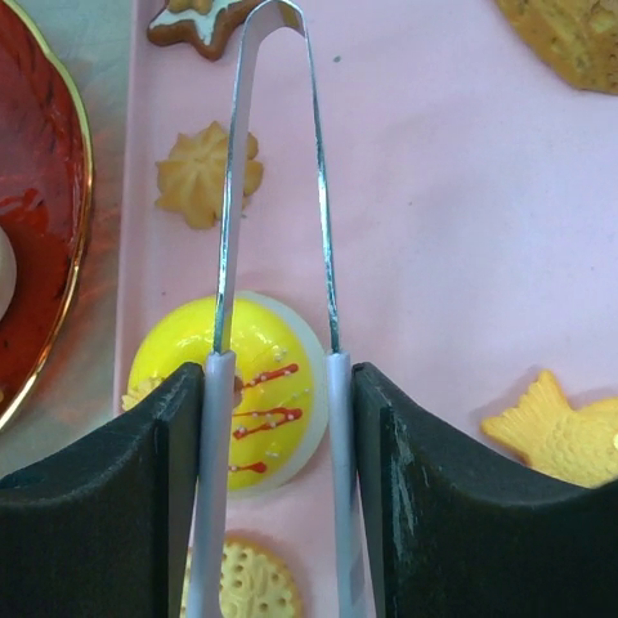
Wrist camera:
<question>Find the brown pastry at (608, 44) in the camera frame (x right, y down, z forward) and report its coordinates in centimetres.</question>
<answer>[10.8, -9.1, 18.4]</answer>
